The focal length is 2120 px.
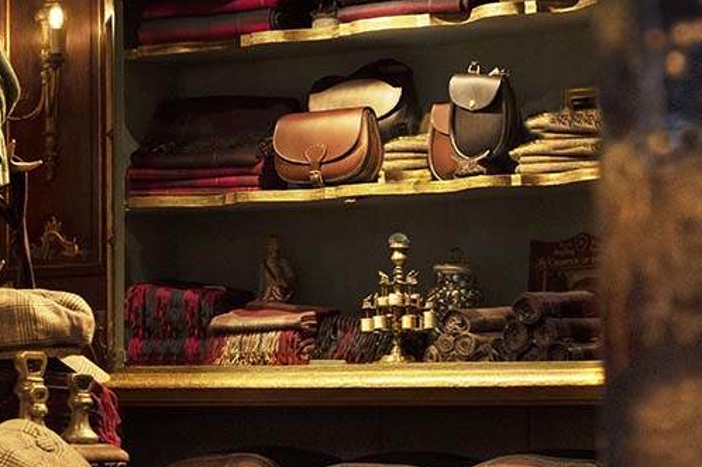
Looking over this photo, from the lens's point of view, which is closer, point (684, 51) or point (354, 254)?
point (684, 51)

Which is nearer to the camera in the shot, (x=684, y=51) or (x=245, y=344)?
(x=684, y=51)

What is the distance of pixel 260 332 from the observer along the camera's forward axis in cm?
559

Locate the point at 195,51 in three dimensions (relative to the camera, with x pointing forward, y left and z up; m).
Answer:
(5.80, 0.43, 0.50)

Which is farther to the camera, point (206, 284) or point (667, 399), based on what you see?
point (206, 284)

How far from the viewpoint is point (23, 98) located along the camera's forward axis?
20.2ft

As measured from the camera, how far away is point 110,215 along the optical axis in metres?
5.91

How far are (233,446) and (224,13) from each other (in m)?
1.20

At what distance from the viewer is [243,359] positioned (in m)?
5.57

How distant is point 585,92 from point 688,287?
4.61 metres

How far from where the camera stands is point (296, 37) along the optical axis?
5.62 meters

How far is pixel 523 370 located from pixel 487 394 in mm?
118

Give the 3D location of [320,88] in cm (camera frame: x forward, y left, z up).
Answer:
(575, 8, 39)

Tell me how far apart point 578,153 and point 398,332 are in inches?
25.6

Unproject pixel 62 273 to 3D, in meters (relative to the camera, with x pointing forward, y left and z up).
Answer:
(6.08, 0.83, -0.11)

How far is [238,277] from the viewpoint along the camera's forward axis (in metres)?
5.95

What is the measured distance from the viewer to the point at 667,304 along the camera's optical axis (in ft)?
2.64

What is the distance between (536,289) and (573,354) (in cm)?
42

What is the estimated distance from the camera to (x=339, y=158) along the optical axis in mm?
5532

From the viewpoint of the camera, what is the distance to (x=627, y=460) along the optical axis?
2.70 ft

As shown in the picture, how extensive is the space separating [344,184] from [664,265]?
15.6 feet
